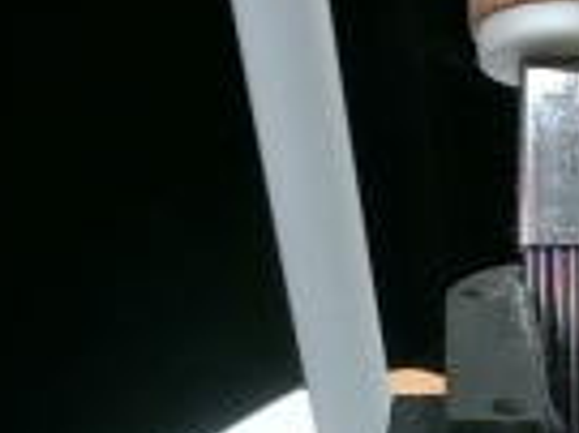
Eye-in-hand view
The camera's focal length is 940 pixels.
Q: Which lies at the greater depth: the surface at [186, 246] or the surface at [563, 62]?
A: The surface at [186, 246].
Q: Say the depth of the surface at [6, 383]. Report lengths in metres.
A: Roughly 1.32 m.
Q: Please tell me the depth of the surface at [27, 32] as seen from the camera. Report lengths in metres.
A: Roughly 1.31 m.
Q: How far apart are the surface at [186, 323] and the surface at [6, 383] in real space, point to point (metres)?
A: Roughly 0.26 m.
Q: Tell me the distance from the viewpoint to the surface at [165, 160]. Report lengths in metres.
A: Roughly 1.42 m.
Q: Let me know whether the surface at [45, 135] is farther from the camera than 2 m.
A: No.
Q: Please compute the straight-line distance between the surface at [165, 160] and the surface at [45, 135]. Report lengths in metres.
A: Roughly 0.17 m.
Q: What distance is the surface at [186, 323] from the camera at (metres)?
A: Roughly 1.46 m.
